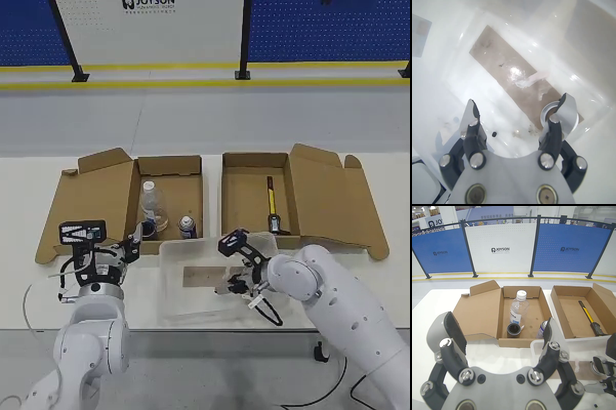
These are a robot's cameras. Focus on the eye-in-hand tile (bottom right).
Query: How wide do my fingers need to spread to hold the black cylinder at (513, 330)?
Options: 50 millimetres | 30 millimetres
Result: 50 millimetres
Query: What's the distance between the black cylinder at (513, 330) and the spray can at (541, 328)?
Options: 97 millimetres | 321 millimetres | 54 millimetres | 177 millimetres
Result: 97 millimetres
